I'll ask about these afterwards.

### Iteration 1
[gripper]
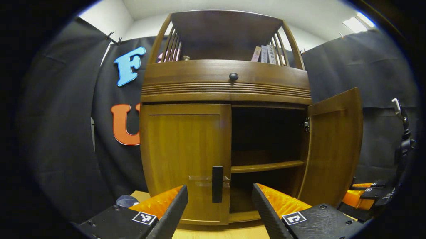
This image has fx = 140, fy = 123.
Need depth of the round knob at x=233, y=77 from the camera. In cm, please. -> ~34.5 cm
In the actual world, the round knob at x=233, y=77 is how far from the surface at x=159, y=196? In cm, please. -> ~34.4 cm

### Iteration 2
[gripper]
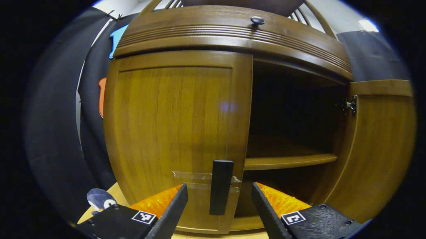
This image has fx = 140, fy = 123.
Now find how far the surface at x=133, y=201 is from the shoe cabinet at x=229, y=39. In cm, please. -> ~45.1 cm

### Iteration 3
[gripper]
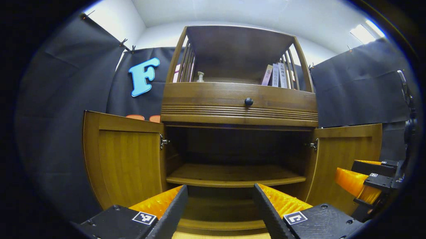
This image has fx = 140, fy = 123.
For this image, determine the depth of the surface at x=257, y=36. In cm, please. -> ~51.4 cm
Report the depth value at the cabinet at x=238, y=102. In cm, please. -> ~36.4 cm
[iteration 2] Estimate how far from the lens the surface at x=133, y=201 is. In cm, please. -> ~23.1 cm
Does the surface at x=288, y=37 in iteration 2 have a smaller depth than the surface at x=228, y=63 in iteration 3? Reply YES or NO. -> YES
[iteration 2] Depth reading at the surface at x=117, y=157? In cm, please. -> ~21.0 cm
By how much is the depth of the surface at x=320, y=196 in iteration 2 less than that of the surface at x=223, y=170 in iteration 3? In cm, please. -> 26.4 cm
